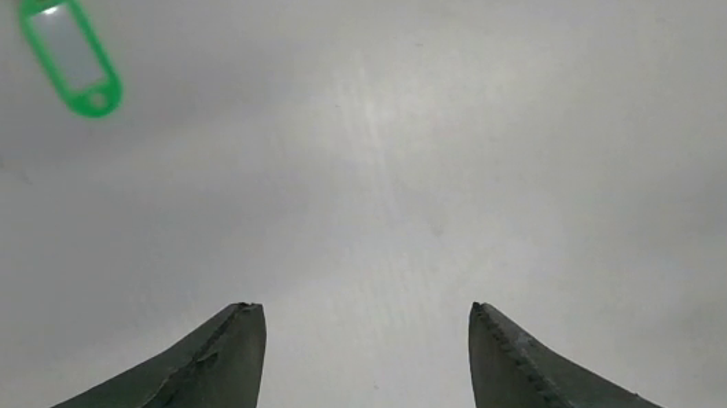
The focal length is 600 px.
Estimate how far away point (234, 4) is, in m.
0.230
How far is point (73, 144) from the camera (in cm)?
23.1
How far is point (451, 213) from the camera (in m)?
0.273
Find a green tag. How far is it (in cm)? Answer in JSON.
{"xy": [57, 29], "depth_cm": 21.9}
